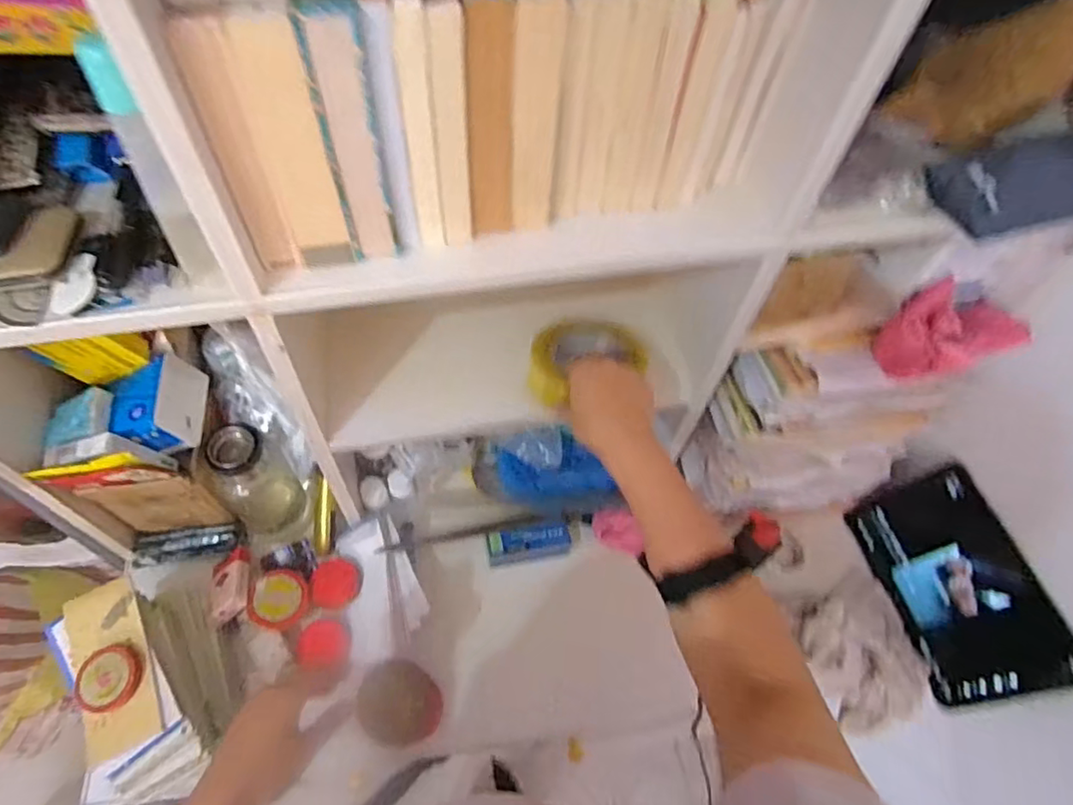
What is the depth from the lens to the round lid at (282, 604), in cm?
76.0
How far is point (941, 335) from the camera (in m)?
0.578
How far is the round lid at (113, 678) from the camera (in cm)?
61.9
